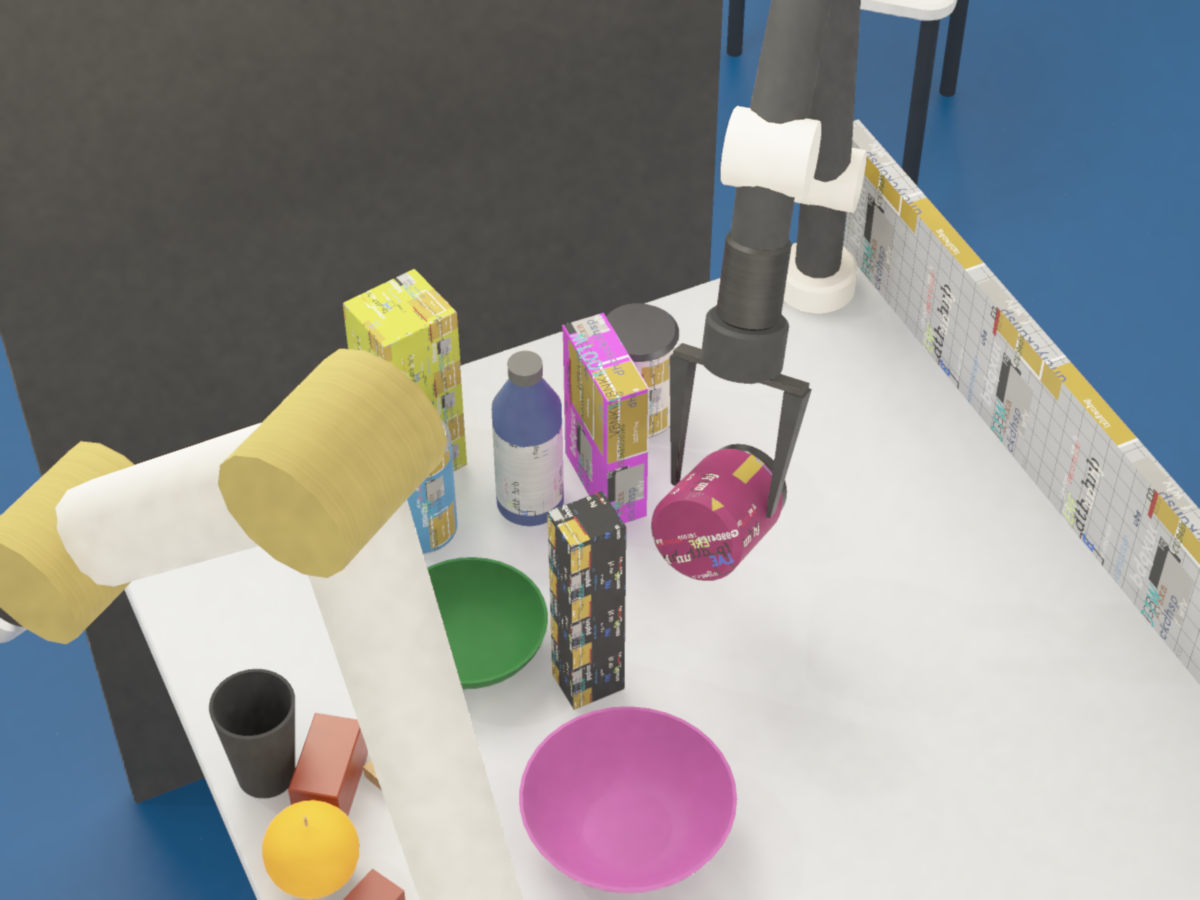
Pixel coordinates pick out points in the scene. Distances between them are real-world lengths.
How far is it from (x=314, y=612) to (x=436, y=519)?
13.2cm

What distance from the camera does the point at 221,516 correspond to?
1.146 meters

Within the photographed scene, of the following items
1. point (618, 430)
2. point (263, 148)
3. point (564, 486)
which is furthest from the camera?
point (263, 148)

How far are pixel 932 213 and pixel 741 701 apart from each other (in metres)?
0.510

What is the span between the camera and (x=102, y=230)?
7.125ft

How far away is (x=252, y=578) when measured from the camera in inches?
75.85

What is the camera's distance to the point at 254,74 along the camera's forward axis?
2124 mm

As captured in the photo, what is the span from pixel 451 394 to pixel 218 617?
279 mm

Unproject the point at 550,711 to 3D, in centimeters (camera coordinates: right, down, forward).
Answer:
(-4.1, 21.7, 183.1)

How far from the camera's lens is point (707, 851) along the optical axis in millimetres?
1705

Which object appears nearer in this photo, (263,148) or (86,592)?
(86,592)

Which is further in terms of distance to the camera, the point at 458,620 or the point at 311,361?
the point at 311,361

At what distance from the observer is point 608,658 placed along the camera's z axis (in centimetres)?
180.2

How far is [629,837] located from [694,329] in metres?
0.579

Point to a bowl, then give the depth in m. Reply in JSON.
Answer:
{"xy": [488, 618], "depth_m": 1.891}

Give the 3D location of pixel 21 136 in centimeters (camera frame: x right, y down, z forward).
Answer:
(-53.9, -29.2, 205.4)

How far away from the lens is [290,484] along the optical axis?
1.074 m

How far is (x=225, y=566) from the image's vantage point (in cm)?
193.6

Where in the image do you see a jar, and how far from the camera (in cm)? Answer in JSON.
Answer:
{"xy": [716, 513], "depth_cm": 174.8}
